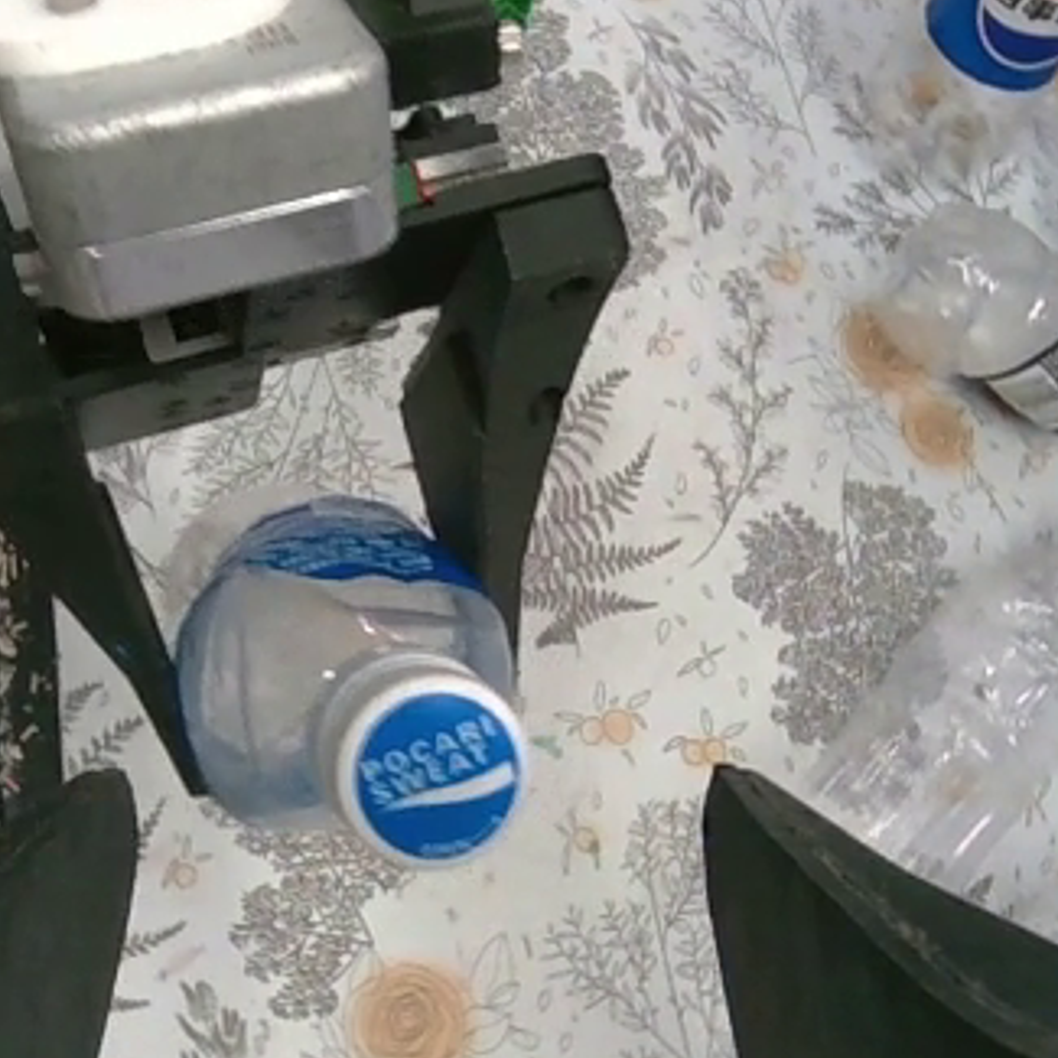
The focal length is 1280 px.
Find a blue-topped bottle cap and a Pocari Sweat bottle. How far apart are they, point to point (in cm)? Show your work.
Blue-topped bottle cap: at (434, 763), depth: about 18.6 cm
Pocari Sweat bottle: at (340, 740), depth: about 18.8 cm
Gap in the image plane: about 1.4 cm
Depth gap = 18.8 - 18.6 = 0.2 cm
Straight-line distance = sqrt(gap in the image plane^2 + depth gap^2) = sqrt(1.4^2 + 0.2^2) = 1.4 cm
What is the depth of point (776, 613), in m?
0.484
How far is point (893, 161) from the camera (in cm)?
54.6
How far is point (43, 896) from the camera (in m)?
0.113
